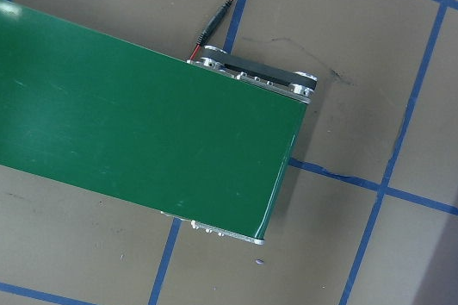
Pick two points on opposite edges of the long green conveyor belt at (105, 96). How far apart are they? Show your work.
Real size ≈ 14.6 cm
Edge pixels: (77, 186), (124, 41)
Size in the image = √((124 - 77)² + (186 - 41)²) = 152 px
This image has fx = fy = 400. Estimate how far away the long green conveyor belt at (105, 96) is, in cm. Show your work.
Distance from the camera = focal length · real size / size in the image = 400 · 14.6 / 152 = 38.4 cm
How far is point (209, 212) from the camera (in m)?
0.410
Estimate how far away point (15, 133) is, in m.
0.379
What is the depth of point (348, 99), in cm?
48.3
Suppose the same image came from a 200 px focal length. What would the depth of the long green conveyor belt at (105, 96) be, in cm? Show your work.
Distance from the camera = focal length · real size / size in the image = 200 · 14.6 / 152 = 19.2 cm
